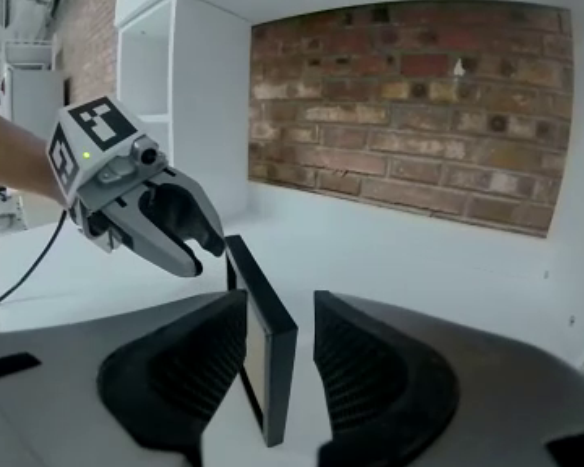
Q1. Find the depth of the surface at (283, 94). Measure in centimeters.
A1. The surface at (283, 94) sits about 59.8 cm away.

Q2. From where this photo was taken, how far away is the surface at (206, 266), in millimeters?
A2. Roughly 434 mm.

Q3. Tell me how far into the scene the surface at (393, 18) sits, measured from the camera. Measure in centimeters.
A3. Maybe 39.0 cm.

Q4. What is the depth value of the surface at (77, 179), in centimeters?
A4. 16.1 cm, roughly.

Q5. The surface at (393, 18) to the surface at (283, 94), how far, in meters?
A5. Just about 0.344 m.

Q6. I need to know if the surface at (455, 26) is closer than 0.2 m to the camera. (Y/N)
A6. N.

